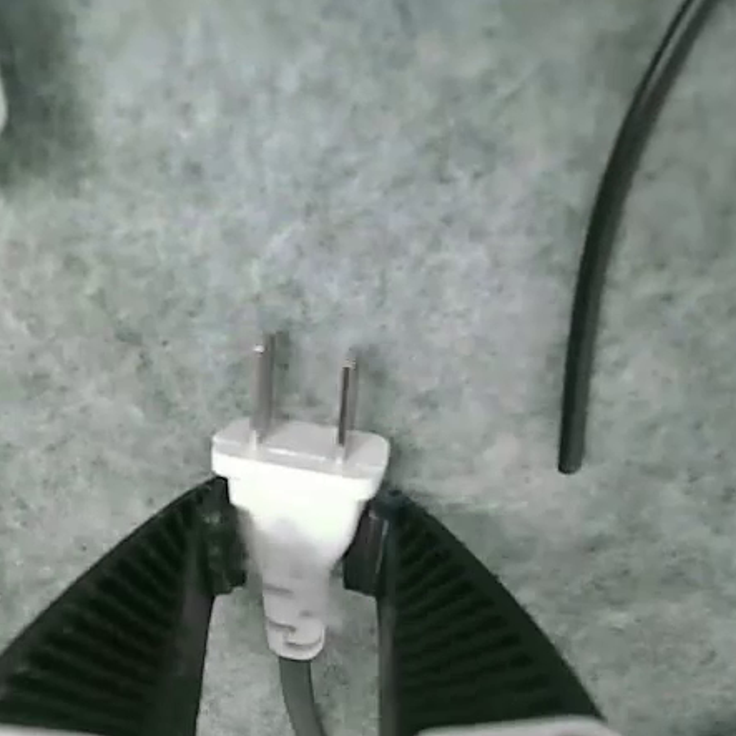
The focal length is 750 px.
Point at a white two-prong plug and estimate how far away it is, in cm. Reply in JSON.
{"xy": [303, 479], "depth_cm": 11.3}
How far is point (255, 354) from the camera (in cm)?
11.4
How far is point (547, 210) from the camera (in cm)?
10.3
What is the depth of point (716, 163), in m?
0.10
